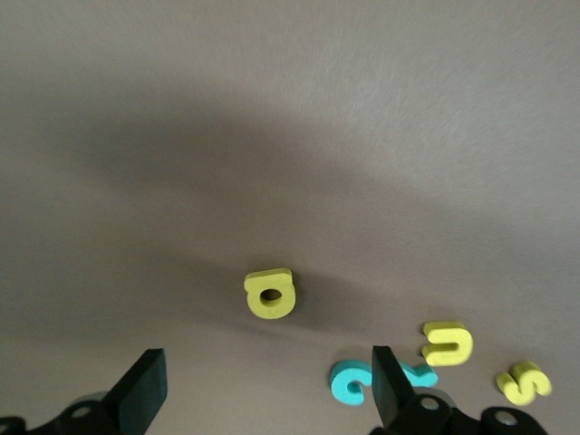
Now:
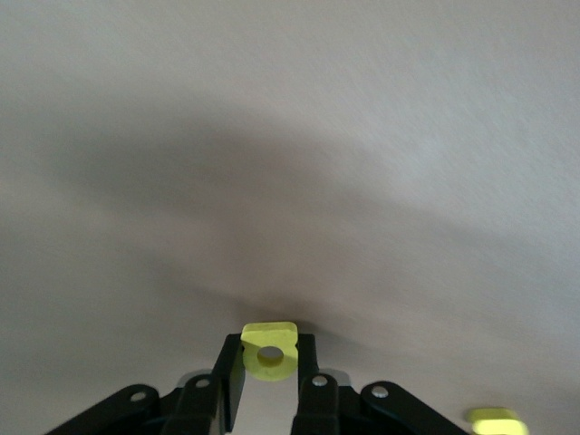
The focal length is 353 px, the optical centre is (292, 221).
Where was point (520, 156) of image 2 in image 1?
[469, 81]
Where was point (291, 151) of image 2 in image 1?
[256, 76]
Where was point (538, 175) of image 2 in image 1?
[486, 99]
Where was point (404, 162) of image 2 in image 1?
[362, 87]
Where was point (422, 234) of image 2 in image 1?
[380, 156]
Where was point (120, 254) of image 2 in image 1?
[98, 178]
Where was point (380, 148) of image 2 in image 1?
[339, 72]
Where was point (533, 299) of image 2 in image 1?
[481, 219]
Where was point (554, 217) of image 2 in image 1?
[500, 140]
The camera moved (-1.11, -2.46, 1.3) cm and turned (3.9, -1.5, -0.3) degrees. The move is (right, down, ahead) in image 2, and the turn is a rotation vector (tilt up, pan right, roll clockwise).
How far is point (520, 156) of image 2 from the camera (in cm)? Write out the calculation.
Match in image 1: (469, 81)
Lens distortion: small
With the camera's turn undone = (469, 81) rotated by (-3.9, 1.5, 0.3) degrees = (477, 107)
Disparity in y = 107 − 156 = -49 px
Pixels from centre = 107 − 221 = -114 px
Depth = (focal length × move down − pixels from centre × move ahead) ÷ disparity = (353 × (-2.46) − (-114) × 1.3) ÷ (-49) = (-868.38 − (-148.2)) ÷ (-49) = -720.18 ÷ (-49) = 14.7 cm
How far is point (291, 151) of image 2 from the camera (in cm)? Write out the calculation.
Match in image 1: (256, 76)
Lens distortion: small
With the camera's turn undone = (256, 76) rotated by (-3.9, 1.5, 0.3) degrees = (267, 103)
Disparity in y = 103 − 151 = -48 px
Pixels from centre = 103 − 221 = -118 px
Depth = (focal length × move down − pixels from centre × move ahead) ÷ disparity = (353 × (-2.46) − (-118) × 1.3) ÷ (-48) = (-868.38 − (-153.4)) ÷ (-48) = -714.98 ÷ (-48) = 14.9 cm
